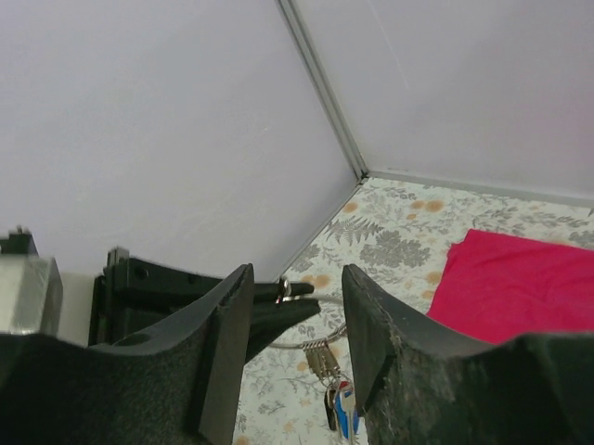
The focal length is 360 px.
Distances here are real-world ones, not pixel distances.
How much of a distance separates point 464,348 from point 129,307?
0.184 meters

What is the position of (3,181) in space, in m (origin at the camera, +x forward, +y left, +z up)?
(0.563, 0.466, 0.071)

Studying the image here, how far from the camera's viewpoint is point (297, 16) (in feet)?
2.625

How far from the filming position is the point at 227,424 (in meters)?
0.098

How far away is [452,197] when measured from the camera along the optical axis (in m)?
0.808

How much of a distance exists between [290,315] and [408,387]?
180 millimetres

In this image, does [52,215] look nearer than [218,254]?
Yes

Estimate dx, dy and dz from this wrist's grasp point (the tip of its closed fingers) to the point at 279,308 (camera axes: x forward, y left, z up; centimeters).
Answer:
(8.4, 1.2, -3.4)

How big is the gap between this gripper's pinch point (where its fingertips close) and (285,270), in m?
0.756

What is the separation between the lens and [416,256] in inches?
28.87

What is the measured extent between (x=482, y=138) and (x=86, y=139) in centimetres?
74.0

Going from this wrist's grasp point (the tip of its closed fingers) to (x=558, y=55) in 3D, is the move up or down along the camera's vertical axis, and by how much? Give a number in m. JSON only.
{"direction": "up", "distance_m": 0.275}

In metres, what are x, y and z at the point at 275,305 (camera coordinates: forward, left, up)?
(0.234, 0.016, -0.051)

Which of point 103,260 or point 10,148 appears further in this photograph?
point 103,260

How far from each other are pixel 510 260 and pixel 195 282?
1.876ft

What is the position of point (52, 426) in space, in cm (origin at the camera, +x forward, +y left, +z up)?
(3.5, 2.4, -2.0)

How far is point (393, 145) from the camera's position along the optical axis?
90.6 centimetres

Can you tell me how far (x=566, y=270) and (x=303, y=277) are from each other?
49.7 cm

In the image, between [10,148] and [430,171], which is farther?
[430,171]

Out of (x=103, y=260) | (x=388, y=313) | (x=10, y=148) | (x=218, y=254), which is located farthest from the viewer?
(x=218, y=254)

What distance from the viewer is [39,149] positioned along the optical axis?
58.3cm

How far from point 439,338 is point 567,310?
578 mm

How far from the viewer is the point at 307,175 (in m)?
0.950

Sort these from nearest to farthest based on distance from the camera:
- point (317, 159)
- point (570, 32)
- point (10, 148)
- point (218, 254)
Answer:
point (570, 32) < point (10, 148) < point (218, 254) < point (317, 159)

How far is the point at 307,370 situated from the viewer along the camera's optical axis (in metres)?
0.657

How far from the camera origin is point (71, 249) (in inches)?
25.32

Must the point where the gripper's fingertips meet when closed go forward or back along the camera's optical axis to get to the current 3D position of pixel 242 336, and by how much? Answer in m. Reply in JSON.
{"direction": "back", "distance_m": 0.030}
